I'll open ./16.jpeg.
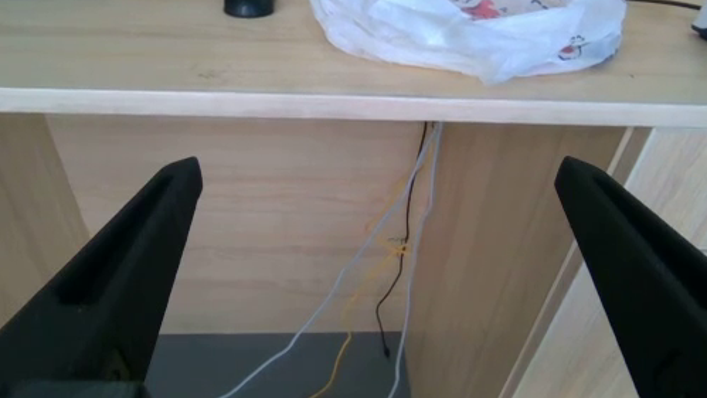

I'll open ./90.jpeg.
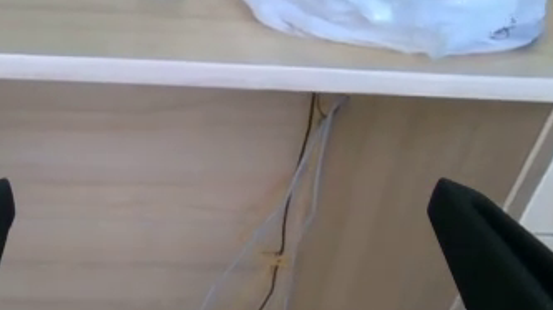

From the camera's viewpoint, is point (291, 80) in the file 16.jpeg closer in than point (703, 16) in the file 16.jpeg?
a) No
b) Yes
b)
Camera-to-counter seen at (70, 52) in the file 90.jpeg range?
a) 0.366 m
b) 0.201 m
a)
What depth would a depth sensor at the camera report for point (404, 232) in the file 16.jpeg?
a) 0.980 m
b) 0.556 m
a)
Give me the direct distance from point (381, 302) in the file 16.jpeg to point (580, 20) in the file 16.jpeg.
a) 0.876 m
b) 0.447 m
a)
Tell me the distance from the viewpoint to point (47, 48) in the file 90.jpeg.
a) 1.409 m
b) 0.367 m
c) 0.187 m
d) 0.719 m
b)
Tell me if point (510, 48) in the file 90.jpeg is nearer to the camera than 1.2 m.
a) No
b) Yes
b)
